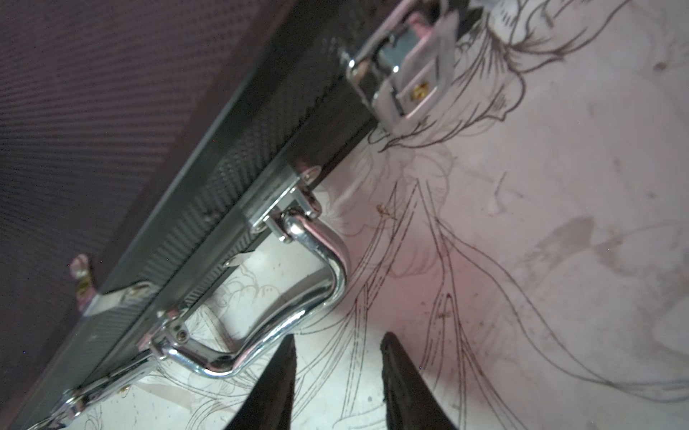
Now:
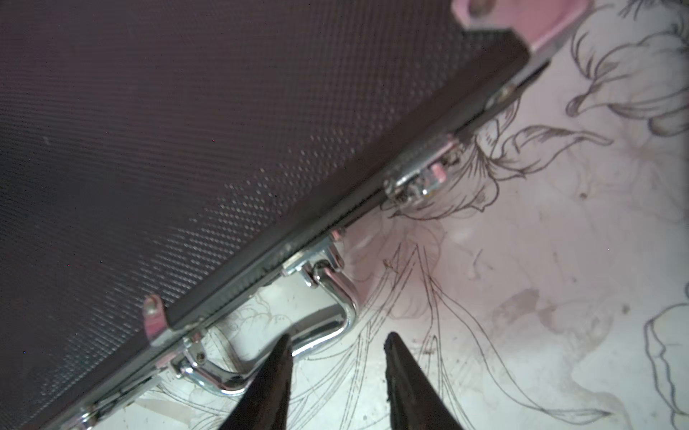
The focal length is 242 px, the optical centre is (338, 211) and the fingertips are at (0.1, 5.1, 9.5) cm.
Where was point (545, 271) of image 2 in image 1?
[603, 188]
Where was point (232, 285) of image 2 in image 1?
[170, 235]
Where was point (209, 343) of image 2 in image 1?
[201, 323]
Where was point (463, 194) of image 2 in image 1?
[475, 102]
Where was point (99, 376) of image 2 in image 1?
[48, 355]
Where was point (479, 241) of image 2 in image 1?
[502, 161]
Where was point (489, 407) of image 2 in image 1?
[529, 383]
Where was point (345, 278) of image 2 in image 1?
[330, 232]
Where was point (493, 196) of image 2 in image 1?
[518, 97]
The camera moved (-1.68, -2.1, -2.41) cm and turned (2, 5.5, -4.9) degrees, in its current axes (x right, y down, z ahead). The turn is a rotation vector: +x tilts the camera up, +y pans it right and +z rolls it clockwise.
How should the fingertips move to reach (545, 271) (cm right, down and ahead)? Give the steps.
Same point in image 1: (603, 188)
Lens distortion: small, but non-square pixels can throw off triangulation
Depth by eye ≈ 10.2 cm
Right of the camera = (x − centre x) × depth / focal length = (545 − 338) × 10.2 / 242 = 8.7 cm
Down from the camera = (y − centre y) × depth / focal length = (271 − 211) × 10.2 / 242 = 2.5 cm
Offset = (right, down, depth) − fingertips = (8.7, 2.5, 10.2) − (0.1, 5.1, 9.5) = (8.6, -2.6, 0.7) cm
Between the fingers? no
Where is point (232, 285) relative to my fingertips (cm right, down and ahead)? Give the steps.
Same point in image 1: (170, 235)
Lens distortion: small
Corrected for the turn = (170, 235) rotated by (-2, -5.5, 4.9) degrees = (130, 229)
Shift in x = 130 − 232 = -102 px
Pixels from centre = 130 − 338 = -208 px
Depth = (focal length × move right − pixels from centre × move ahead) / shift = (242 × (-1.68) − (-208) × (-2.41)) / (-102) = (-406.56 − 501.28) / (-102) = -907.84 / (-102) = 8.9 cm
Right of the camera = (x − centre x) × depth / focal length = (232 − 338) × 8.9 / 242 = -3.9 cm
Down from the camera = (y − centre y) × depth / focal length = (285 − 211) × 8.9 / 242 = 2.7 cm
Offset = (right, down, depth) − fingertips = (-3.9, 2.7, 8.9) − (0.1, 5.1, 9.5) = (-4.0, -2.4, -0.6) cm
Between the fingers? no
